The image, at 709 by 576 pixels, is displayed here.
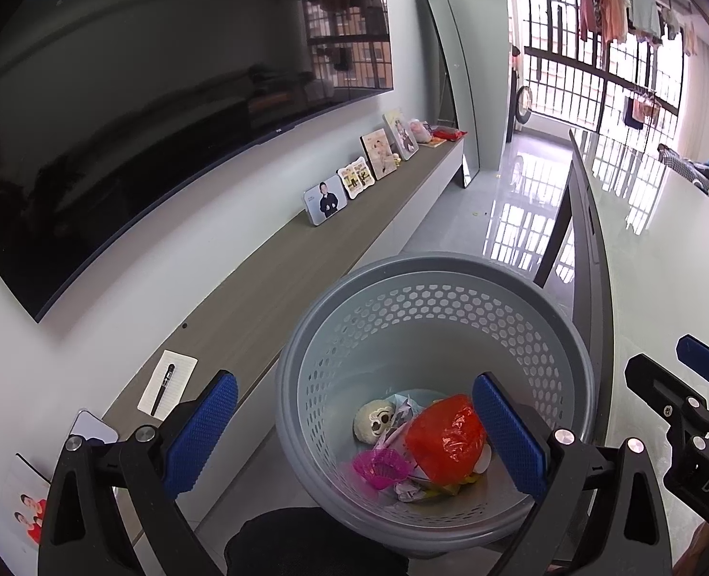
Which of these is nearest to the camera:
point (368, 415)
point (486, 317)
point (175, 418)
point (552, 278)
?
point (175, 418)

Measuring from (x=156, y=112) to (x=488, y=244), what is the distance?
1519 mm

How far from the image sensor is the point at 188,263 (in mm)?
679

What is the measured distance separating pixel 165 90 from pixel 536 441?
687 millimetres

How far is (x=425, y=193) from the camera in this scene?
1.190 m

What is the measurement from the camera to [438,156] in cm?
130.8

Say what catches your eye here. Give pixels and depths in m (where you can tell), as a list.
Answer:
- red plastic bag (446, 437): 0.262 m
- low wood-topped console (308, 267): 0.808 m
- leaning mirror (462, 90)
- large dark TV (140, 115): 0.370 m
- pen (164, 386): 0.567 m
- pink paper cup (380, 465): 0.347 m

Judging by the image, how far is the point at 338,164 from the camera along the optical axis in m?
1.088

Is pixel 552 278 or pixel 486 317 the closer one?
pixel 486 317

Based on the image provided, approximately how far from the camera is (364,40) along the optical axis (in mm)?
806

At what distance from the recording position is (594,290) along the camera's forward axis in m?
0.321

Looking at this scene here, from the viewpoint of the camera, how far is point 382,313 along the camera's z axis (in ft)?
1.062

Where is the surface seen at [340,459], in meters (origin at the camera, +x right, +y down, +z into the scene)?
(-0.018, 0.227, 0.341)

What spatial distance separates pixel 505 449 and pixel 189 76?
712 millimetres

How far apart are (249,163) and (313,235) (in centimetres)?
30.4

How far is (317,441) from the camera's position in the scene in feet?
0.749

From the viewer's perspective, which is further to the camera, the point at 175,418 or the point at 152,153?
the point at 152,153

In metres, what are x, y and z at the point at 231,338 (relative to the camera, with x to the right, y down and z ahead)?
(-0.297, 0.122, 0.656)
